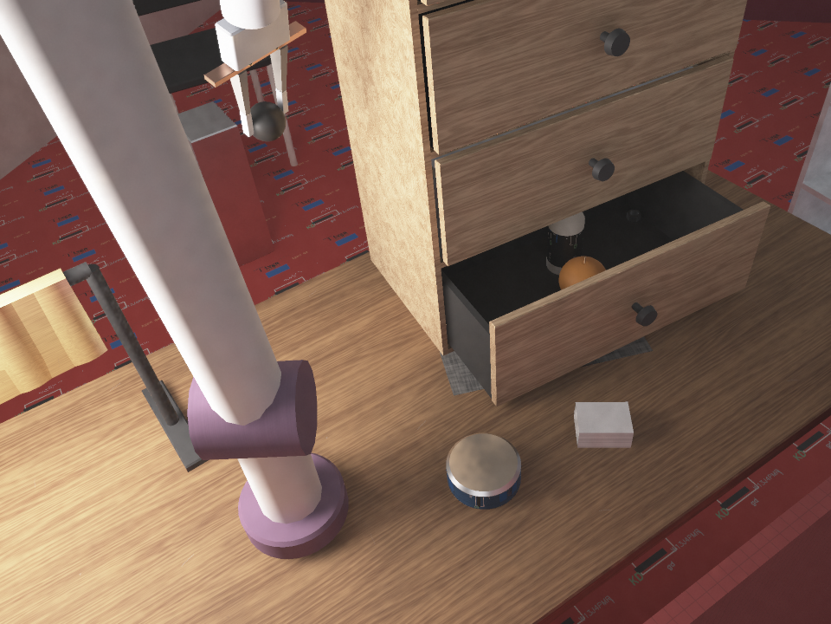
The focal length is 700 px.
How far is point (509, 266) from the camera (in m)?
1.064
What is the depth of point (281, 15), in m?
0.672
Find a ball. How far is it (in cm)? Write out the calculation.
Pixel: (267, 121)
Edges: (266, 102), (270, 140)
Size in pixels = √((270 − 266)² + (140 − 102)²) = 38 px
Actual size ≈ 4.1 cm
Depth = focal length × actual size / size in pixels = 700 × 4.1 / 38 = 75.5 cm
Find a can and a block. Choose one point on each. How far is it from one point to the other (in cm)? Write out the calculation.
Can: pixel (484, 471), depth ≈ 78.4 cm
Block: pixel (603, 425), depth ≈ 82.1 cm
Gap across the image ≈ 15.0 cm
Depth gap = 82.1 − 78.4 = 3.7 cm
Total distance = √(gap across the image² + depth gap²) = √(15.0² + 3.7²) = 15.4 cm
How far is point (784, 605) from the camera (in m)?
0.778
